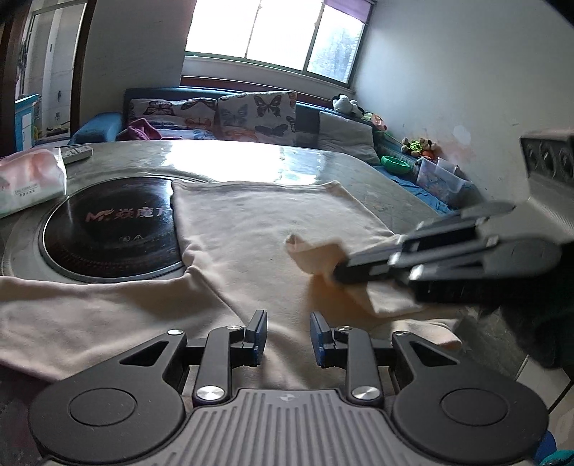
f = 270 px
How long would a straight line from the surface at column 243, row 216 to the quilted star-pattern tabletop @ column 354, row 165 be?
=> Not in this picture
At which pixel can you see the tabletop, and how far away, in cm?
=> column 251, row 158, 53.6 cm
